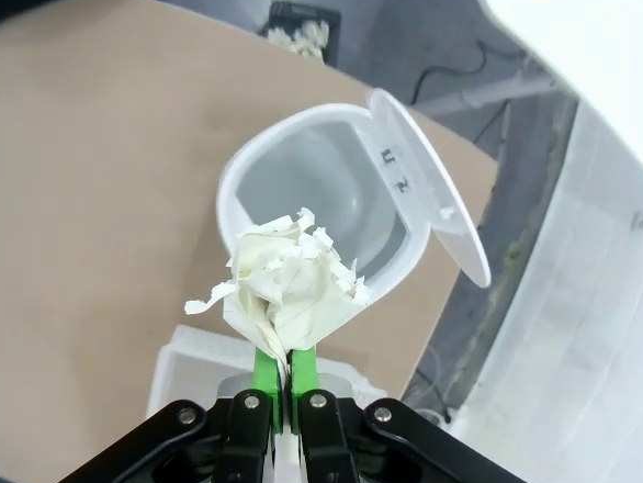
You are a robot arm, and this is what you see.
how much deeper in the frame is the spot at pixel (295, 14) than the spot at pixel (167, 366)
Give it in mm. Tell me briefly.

That's about 829 mm.

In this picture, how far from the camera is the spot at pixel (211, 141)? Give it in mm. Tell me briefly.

Looks like 347 mm.

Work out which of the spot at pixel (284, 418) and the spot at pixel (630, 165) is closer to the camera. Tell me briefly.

Closer: the spot at pixel (284, 418)

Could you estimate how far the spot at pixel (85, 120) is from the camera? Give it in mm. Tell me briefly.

311 mm.

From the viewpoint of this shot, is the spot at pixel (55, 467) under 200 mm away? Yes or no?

no

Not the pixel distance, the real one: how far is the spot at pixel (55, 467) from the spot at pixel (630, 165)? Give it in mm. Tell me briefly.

Around 1776 mm, point to point.

